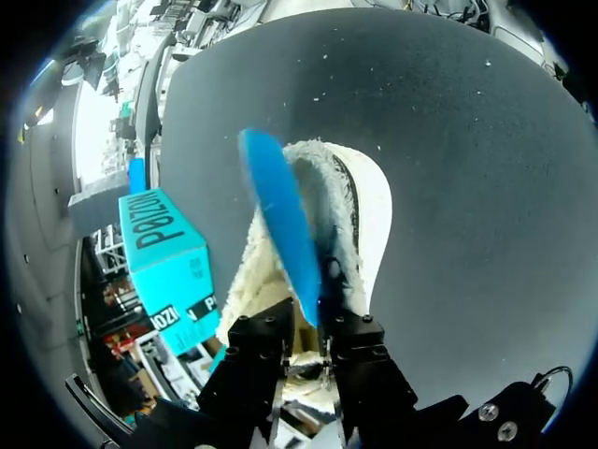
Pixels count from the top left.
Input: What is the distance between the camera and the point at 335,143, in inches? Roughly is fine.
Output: 5
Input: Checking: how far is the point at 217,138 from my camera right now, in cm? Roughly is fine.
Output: 23
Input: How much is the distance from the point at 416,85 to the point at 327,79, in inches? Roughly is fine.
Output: 3
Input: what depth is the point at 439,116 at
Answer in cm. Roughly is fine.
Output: 9
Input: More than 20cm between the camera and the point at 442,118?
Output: no
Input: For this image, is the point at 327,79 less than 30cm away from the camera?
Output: yes
